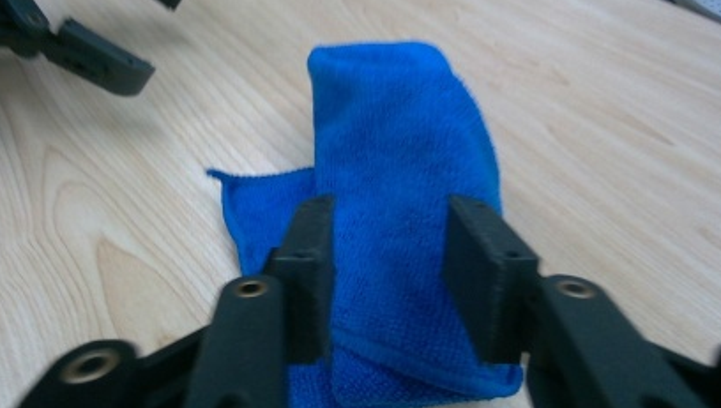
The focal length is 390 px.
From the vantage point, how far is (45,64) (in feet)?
0.778

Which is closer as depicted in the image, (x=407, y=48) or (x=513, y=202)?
(x=407, y=48)

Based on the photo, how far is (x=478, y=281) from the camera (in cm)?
7.9

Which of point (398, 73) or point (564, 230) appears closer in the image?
point (398, 73)

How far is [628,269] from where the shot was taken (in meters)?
0.178

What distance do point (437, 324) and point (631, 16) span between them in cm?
35.9

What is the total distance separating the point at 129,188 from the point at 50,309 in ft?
0.204

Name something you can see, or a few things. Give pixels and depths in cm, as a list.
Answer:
- blue cloth (400, 166): 13.2 cm

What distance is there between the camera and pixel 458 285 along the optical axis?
89 mm

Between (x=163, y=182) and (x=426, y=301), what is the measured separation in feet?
0.483

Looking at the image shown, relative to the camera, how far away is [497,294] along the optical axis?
0.237 ft

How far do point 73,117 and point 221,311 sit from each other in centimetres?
21.4

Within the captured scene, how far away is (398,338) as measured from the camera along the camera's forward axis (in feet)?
0.392

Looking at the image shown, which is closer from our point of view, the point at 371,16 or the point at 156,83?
the point at 156,83

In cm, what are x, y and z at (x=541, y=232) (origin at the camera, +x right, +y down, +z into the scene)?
(8.8, 1.4, 18.7)

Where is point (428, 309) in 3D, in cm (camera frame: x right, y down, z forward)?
(1.9, 2.9, 10.7)

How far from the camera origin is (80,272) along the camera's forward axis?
159 mm

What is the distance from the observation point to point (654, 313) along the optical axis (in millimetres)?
166
